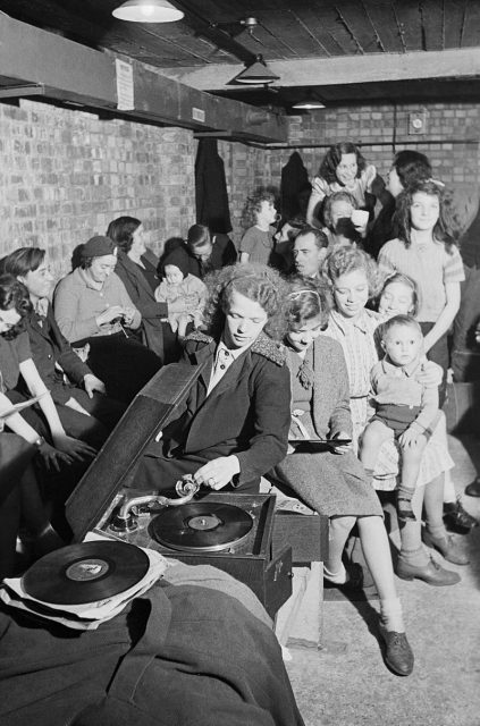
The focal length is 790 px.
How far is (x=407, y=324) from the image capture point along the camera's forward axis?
4.04 meters

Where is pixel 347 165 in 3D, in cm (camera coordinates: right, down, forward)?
(83, -152, 603)

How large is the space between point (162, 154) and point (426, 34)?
9.26ft

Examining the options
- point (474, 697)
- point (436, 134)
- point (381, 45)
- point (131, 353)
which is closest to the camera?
point (474, 697)

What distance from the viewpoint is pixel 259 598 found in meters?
2.27

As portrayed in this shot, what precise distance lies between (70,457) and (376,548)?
1.67 m

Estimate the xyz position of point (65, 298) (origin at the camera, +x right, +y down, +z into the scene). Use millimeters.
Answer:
(-1187, -436, 5336)

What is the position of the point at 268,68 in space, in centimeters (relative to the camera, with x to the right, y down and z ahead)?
(25, -256, 682)

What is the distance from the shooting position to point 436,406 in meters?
4.13

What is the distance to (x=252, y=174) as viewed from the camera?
1162 centimetres

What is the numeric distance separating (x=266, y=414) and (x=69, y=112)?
362 centimetres

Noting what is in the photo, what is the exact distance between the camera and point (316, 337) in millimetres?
3783

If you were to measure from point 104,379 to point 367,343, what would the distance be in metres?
2.01

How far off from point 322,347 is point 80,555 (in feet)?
6.50

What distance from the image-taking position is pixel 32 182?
529 cm

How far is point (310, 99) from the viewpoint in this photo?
1065 centimetres

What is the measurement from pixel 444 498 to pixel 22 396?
2.50 m

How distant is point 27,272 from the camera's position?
15.4ft

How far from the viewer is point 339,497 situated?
3.45 metres

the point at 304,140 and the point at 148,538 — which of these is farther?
the point at 304,140

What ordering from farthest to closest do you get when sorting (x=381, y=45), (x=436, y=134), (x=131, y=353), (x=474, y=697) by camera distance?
(x=436, y=134)
(x=381, y=45)
(x=131, y=353)
(x=474, y=697)

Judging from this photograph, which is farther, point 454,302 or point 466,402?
point 466,402

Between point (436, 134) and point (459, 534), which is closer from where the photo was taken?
point (459, 534)
